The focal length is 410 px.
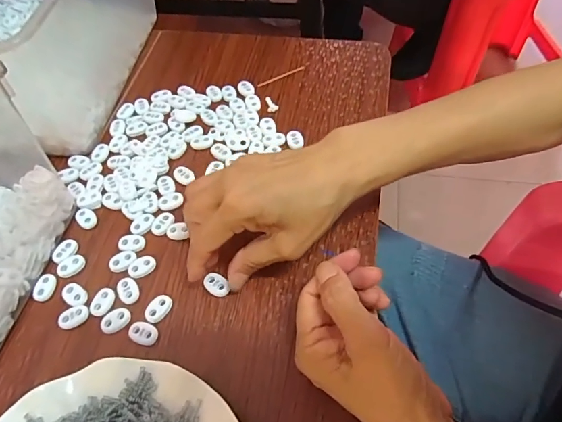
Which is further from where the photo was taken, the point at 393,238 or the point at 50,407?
the point at 393,238

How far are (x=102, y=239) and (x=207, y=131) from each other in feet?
0.473

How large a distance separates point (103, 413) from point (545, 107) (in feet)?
1.230

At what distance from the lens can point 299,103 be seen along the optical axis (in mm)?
437

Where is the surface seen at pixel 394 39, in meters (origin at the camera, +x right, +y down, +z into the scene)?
(0.304, -0.458, 1.096)

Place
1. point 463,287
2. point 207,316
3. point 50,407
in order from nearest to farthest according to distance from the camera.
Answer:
point 50,407, point 207,316, point 463,287

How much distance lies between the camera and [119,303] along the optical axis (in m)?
0.320

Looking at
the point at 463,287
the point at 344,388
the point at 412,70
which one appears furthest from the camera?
the point at 412,70

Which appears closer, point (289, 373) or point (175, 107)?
point (289, 373)

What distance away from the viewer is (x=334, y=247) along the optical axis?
1.115ft

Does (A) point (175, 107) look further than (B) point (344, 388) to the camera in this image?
Yes

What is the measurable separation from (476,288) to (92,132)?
424mm

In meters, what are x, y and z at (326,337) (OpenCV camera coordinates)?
(0.028, 0.078, 0.253)

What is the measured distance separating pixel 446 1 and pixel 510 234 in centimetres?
62.9

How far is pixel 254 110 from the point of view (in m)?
0.422

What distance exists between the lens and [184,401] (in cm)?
26.6

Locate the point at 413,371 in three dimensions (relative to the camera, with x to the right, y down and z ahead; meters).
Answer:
(0.071, 0.086, 0.219)

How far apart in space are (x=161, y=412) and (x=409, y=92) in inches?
37.42

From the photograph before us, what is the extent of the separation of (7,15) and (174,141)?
12.15 inches

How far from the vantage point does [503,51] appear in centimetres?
118.5

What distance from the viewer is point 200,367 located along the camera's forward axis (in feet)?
0.966

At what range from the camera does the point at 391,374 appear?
217mm

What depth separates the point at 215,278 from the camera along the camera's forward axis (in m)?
0.326
